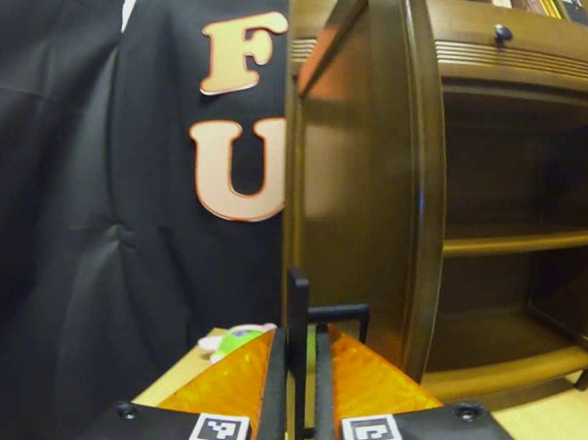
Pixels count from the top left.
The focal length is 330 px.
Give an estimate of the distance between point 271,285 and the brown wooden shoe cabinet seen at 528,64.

88.3 cm or so.

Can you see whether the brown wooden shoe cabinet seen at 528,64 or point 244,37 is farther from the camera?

It's point 244,37.

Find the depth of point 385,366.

Approximately 10.0 cm.

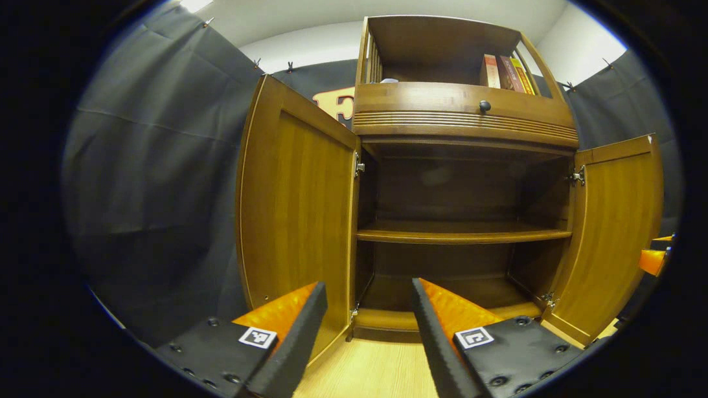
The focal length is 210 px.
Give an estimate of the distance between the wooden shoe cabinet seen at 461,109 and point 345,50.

128.9 cm or so.

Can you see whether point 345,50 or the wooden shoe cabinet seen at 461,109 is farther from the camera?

It's point 345,50.

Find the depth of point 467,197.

Approximately 66.7 cm.

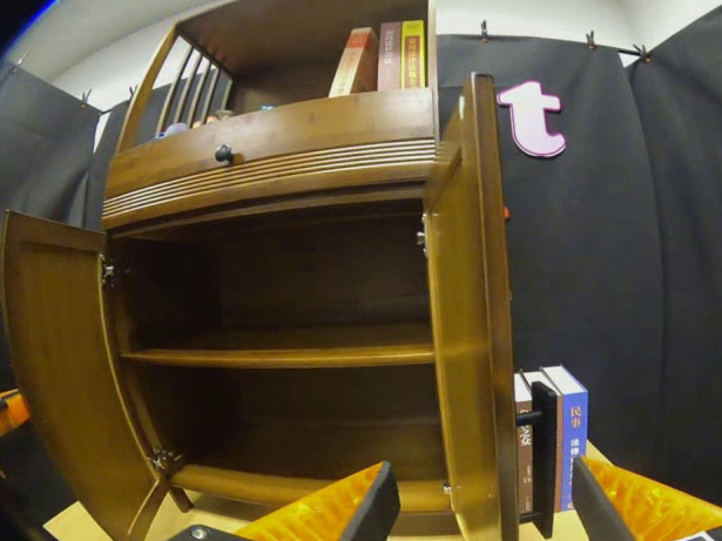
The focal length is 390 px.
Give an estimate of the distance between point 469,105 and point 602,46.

133.6 cm or so.

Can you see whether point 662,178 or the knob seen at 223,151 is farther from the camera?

It's point 662,178.

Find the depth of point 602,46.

Approximately 90.7 cm.

